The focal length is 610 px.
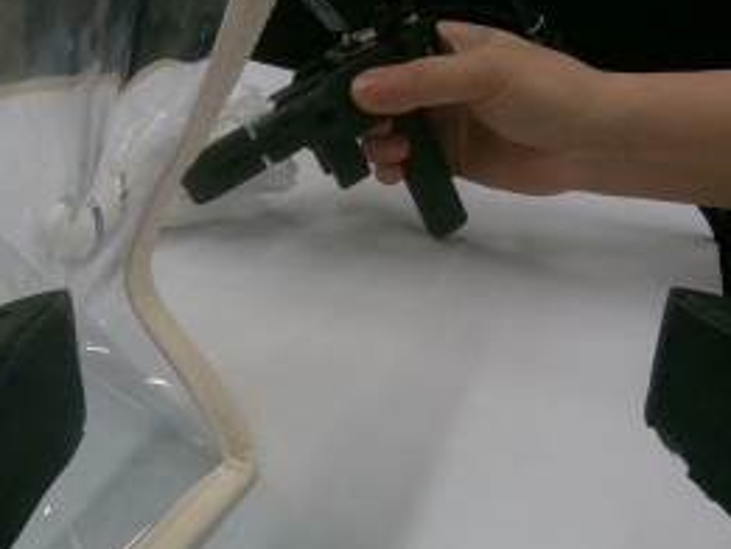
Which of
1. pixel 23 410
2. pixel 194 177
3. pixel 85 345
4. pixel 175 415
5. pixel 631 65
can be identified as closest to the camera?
pixel 23 410

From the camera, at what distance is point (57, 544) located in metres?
0.148

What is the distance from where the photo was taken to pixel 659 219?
43.0cm

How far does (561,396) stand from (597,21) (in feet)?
1.398

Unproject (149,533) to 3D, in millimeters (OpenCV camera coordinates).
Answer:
(-56, 67, 151)

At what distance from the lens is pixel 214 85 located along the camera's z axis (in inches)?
5.45

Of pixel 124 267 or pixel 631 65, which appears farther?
pixel 631 65

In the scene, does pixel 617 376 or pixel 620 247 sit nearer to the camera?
pixel 617 376

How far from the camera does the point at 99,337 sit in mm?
221

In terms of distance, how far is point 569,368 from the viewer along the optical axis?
261 mm

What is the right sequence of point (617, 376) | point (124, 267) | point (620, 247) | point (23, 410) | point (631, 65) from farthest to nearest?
point (631, 65) > point (620, 247) > point (617, 376) > point (124, 267) > point (23, 410)

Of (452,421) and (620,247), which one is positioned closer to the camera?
(452,421)

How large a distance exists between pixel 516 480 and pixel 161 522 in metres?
0.111

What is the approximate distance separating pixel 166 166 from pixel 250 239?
0.157 metres

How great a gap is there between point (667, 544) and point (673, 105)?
20.2 centimetres

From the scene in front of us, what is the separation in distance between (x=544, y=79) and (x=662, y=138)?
0.223 feet

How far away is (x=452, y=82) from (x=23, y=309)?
9.02 inches

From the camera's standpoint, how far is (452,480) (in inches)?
7.63

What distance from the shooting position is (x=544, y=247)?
0.360 meters

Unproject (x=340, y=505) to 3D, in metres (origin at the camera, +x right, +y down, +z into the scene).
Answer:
(-0.008, 0.067, 0.176)

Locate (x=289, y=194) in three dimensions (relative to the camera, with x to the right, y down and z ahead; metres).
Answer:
(-0.046, -0.048, 0.363)

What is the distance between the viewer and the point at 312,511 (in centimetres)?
17.2

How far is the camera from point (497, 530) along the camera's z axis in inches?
7.09
